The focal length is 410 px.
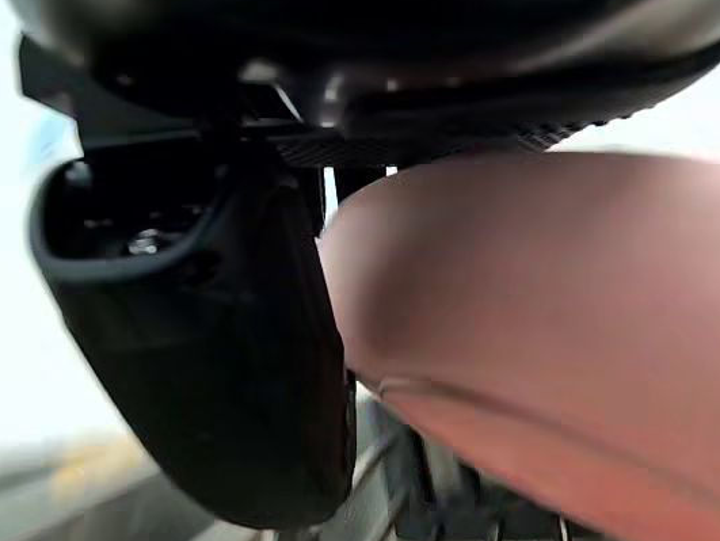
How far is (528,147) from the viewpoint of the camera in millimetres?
72

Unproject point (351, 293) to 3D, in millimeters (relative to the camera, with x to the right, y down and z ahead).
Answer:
(-2, 5, 92)

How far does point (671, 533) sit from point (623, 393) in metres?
0.040

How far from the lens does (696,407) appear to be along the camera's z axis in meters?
0.057

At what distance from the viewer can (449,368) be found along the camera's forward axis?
0.082m

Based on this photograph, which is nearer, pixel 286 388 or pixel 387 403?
pixel 286 388

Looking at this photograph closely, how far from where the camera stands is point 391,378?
92 millimetres

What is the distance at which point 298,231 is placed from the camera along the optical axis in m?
0.064

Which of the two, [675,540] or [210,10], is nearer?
[210,10]

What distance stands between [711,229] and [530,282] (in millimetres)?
28

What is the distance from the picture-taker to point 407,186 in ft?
0.279

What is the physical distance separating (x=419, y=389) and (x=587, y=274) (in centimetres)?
4.3

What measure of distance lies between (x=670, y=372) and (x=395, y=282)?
0.163 feet

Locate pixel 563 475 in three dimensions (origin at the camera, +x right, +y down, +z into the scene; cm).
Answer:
(4.4, 4.4, 8.4)

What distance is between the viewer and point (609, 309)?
6.3cm

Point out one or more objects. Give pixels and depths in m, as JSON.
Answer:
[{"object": "pink cup", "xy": [578, 355], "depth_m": 0.065}]

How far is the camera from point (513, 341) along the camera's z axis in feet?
0.235

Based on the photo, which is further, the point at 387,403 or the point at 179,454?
the point at 387,403
